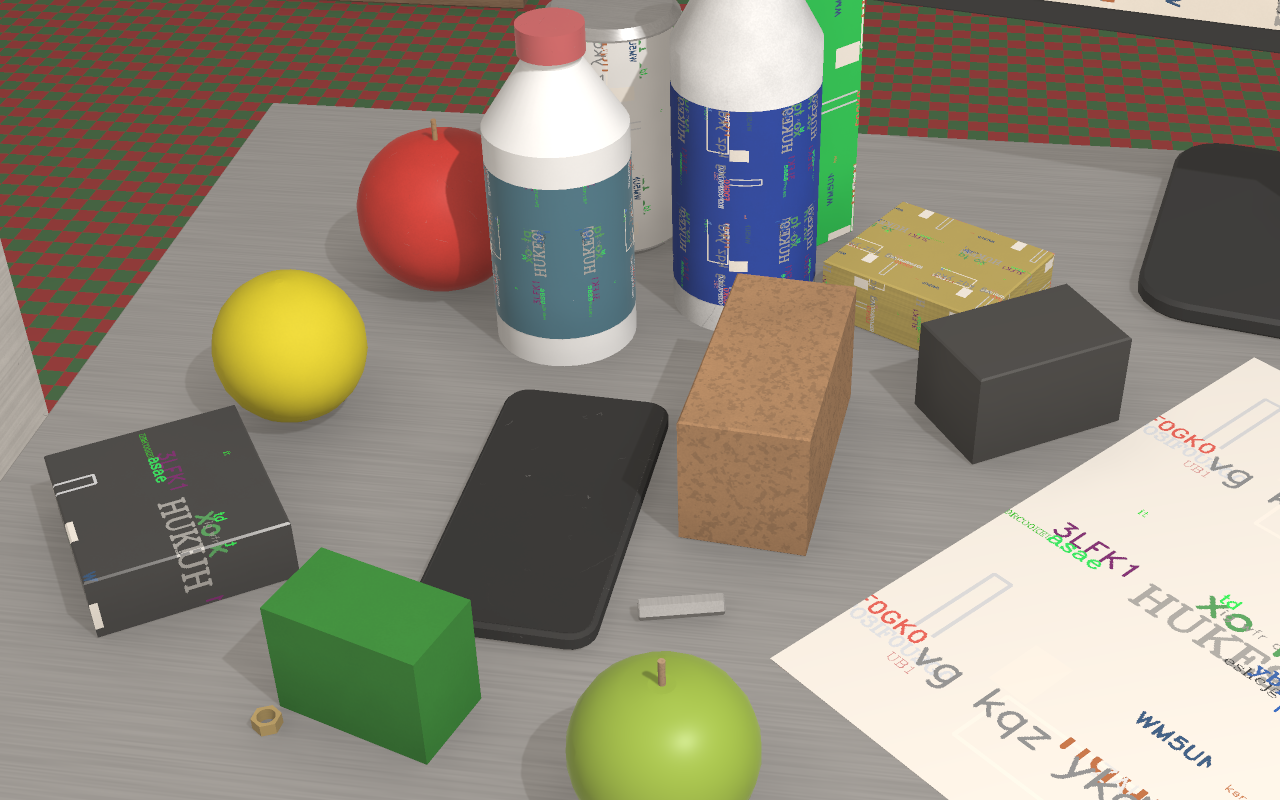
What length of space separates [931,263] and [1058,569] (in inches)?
7.27

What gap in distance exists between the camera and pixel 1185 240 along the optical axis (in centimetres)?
87.0

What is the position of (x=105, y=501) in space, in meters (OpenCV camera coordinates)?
(-0.210, 0.040, 0.697)

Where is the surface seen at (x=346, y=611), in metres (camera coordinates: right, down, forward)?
(-0.101, 0.073, 0.613)

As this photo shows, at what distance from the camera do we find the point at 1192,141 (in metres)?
2.931

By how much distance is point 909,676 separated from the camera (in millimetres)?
647

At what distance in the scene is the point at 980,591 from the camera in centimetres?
68.3

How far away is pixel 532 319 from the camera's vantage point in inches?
31.57

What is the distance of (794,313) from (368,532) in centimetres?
19.7

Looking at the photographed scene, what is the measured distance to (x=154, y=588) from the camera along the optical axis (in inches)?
26.50

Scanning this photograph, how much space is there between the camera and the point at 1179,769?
60.8cm

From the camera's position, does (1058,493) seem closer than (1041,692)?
No

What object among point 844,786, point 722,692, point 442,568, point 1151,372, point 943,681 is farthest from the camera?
point 1151,372

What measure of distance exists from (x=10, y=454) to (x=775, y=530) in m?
0.674

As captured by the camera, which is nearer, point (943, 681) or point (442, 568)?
point (943, 681)

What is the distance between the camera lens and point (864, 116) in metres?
3.034

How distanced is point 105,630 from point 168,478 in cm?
6.7
